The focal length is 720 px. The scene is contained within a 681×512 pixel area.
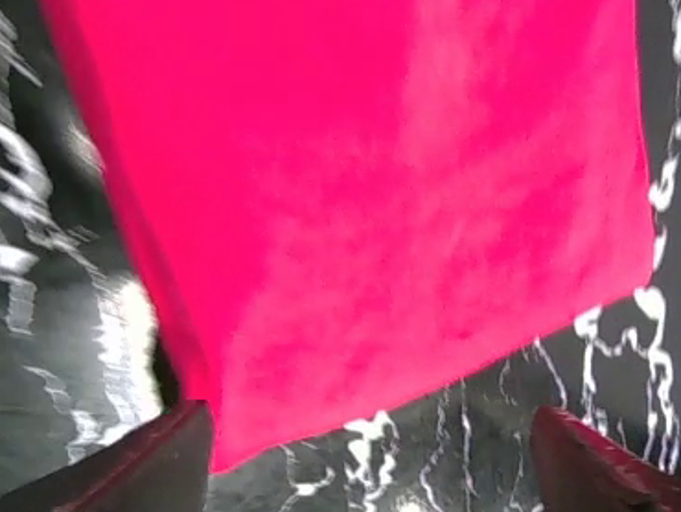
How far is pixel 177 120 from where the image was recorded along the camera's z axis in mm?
223

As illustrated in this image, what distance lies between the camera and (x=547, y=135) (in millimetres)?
278

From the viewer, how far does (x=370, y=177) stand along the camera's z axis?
253 mm

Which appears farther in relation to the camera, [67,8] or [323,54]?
[323,54]

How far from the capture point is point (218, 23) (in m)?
0.224

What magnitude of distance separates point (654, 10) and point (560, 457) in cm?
26.0

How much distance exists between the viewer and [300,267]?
0.243m

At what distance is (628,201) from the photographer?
307 mm

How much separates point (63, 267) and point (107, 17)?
0.242 feet

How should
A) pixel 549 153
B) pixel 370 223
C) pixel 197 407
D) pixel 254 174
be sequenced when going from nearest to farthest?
pixel 197 407, pixel 254 174, pixel 370 223, pixel 549 153

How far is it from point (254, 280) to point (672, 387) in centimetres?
26.7

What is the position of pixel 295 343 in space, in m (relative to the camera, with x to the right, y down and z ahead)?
(-0.015, 0.030, 0.242)

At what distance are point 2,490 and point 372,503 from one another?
0.145 meters

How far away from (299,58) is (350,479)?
0.165 meters

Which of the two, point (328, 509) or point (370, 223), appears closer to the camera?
point (370, 223)

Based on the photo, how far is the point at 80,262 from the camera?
22.5 cm

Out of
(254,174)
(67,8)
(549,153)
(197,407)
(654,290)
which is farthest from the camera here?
(654,290)

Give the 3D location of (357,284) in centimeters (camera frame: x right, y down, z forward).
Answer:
(0.6, 1.0, 25.4)

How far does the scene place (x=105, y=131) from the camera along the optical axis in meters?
0.217

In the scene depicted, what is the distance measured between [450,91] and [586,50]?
65 millimetres

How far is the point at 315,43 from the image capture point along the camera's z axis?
239 mm

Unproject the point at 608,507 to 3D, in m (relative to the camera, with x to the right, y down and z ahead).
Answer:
(0.038, 0.035, 0.096)

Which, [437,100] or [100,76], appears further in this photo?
[437,100]
